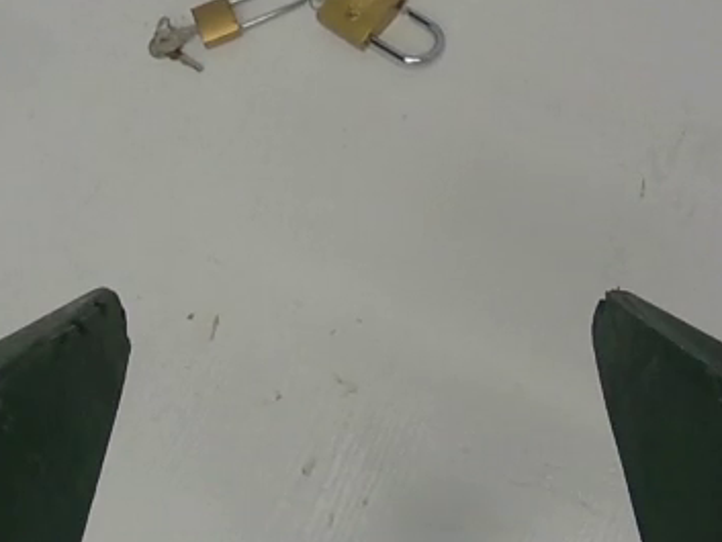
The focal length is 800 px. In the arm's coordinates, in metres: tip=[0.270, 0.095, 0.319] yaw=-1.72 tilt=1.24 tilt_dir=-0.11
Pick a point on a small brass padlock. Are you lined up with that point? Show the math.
Small brass padlock: pixel (358, 5)
Spot straight below the gripper: (428, 439)
Error right in the image ≈ -0.037 m
Error up in the image ≈ 0.269 m
Image right, in the arm's axes = (cos(yaw), sin(yaw)) = (cos(-1.72), sin(-1.72)) = (-0.149, -0.989)
Image up, in the arm's axes = (-sin(yaw), cos(yaw)) = (0.989, -0.149)
Move = error right × image right + error up × image up = -0.037 × (-0.149, -0.989) + 0.269 × (0.989, -0.149) = (0.272, -0.003) m
Target = tip + move = (0.270, 0.095) + (0.272, -0.003) = (0.542, 0.092) m
Length of the move = √(0.272² + (-0.003)²) = 0.272 m
Lined up (within 0.02 m)? 0.272 ≥ 0.02, so no
